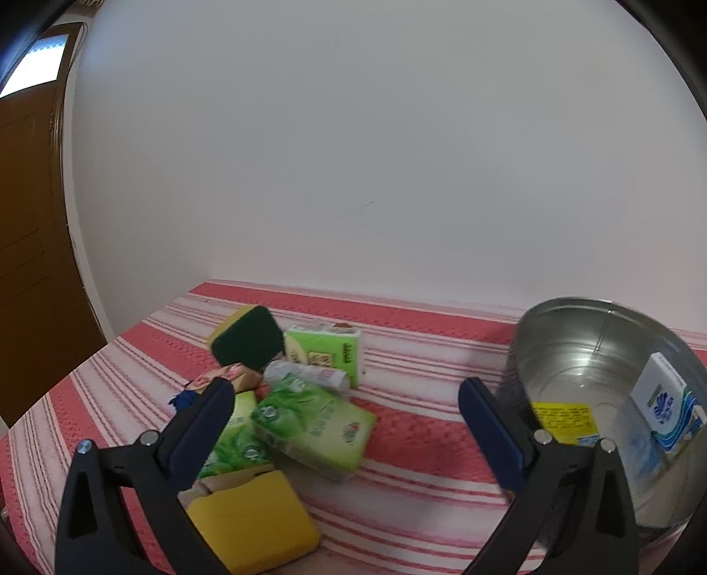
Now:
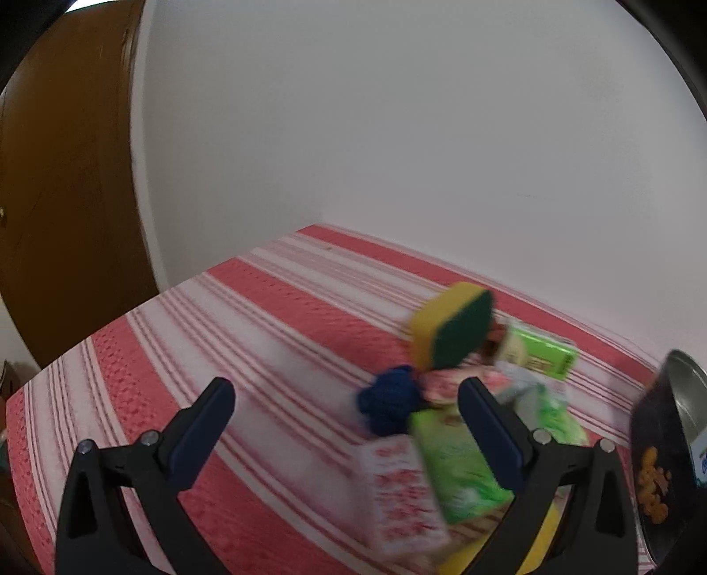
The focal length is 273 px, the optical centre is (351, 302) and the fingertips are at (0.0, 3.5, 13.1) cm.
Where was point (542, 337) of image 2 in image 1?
[315, 333]
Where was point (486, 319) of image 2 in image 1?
[275, 329]
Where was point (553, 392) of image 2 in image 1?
[313, 379]
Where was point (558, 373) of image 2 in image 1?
[344, 362]
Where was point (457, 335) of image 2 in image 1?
[234, 347]
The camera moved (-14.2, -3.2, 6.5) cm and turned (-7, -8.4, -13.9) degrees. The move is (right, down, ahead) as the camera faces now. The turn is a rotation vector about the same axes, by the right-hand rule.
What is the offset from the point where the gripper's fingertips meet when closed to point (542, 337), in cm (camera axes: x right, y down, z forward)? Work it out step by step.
Match in image 1: (315, 333)
Lens distortion: too large to triangulate
Estimated depth ≈ 16.5 cm
Right of the camera ≈ 14.1 cm
Down from the camera ≈ 2.6 cm
Offset = (right, down, depth) − fingertips = (14.1, 2.6, 16.5) − (0.0, 3.5, 13.1) = (14.1, -0.9, 3.4) cm
Is that point where the fingertips would close? no
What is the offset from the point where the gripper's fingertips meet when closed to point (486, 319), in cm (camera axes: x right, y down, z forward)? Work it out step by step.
Match in image 1: (275, 329)
Lens distortion: too large to triangulate
Estimated depth ≈ 18.4 cm
Right of the camera ≈ 10.0 cm
Down from the camera ≈ 1.3 cm
Offset = (right, down, depth) − fingertips = (10.0, 1.3, 18.4) − (0.0, 3.5, 13.1) = (10.0, -2.2, 5.3) cm
Is that point where the fingertips would close? no
